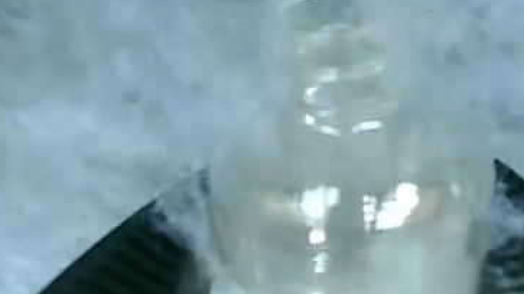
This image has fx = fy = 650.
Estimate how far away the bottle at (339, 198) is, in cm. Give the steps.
True size ~ 4.8 cm
Edge pixels: (211, 198), (491, 198)
Size in pixels = 491 - 211 = 280 px
Depth = focal length * true size / size in pixels = 650 * 4.8 / 280 = 11.1 cm
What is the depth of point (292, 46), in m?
0.099
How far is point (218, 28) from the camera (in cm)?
10.3
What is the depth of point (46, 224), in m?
0.150
